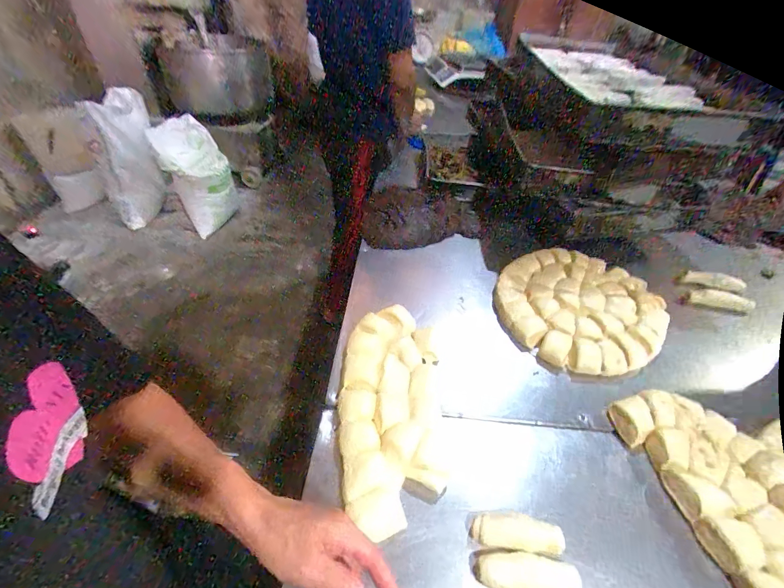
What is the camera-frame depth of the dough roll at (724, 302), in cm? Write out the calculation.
Opposite edges: (685, 295), (755, 307)
Real span across the view ≈ 14.5 cm
Span in pixels = √((755 − 685)² + (307 − 295)²) = 71 px
Focal length ≈ 350 px
Depth = focal length × real span ÷ span in pixels = 350 × 14.5 ÷ 71 = 71.5 cm
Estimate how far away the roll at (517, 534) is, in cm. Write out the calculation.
Opposite edges: (469, 526), (565, 538)
Real span across the view ≈ 11.4 cm
Span in pixels = √((565 − 469)² + (538 − 526)²) = 97 px
Depth = focal length × real span ÷ span in pixels = 350 × 11.4 ÷ 97 = 41.1 cm
